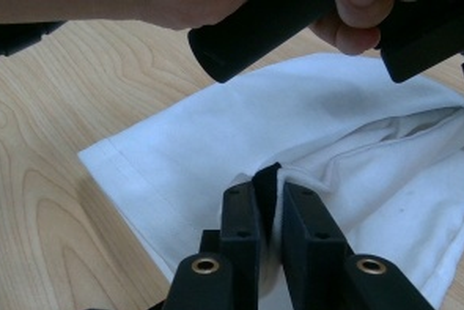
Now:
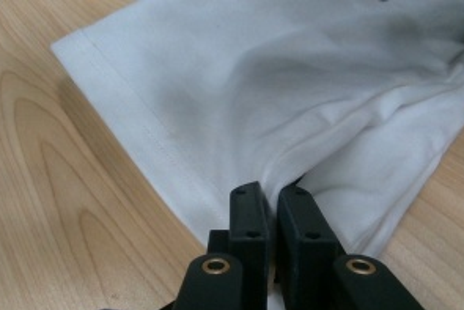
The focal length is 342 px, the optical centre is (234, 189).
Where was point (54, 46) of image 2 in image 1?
[81, 153]
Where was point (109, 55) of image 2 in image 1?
[134, 161]
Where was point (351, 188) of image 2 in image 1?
hidden
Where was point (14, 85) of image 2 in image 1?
[37, 184]
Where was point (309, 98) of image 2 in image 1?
hidden
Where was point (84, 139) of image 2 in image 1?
[107, 245]
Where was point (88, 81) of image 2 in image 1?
[114, 186]
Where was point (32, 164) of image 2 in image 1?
[53, 271]
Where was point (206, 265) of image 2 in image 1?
on the gripper
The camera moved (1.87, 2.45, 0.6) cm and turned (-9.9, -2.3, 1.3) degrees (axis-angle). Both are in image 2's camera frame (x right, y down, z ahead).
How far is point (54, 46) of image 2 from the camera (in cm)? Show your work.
Same point in image 1: (81, 153)
Lens distortion: small
With the camera's turn undone = (81, 153) rotated by (9.9, 2.3, -1.3) degrees = (91, 96)
Shift in y = 96 - 46 = 50 px
Pixels from centre = 96 - 189 = -93 px
Depth = (focal length · move down - pixels from centre · move ahead) / shift = (342 · 2.45 - (-93) · 0.6) / 50 = (837.9 - (-55.8)) / 50 = 893.7 / 50 = 17.9 cm
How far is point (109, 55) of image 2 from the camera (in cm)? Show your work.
Same point in image 1: (134, 161)
Lens distortion: small
With the camera's turn undone = (134, 161) rotated by (9.9, 2.3, -1.3) degrees = (145, 103)
Shift in y = 103 - 55 = 48 px
Pixels from centre = 103 - 189 = -86 px
Depth = (focal length · move down - pixels from centre · move ahead) / shift = (342 · 2.45 - (-86) · 0.6) / 48 = (837.9 - (-51.6)) / 48 = 889.5 / 48 = 18.5 cm
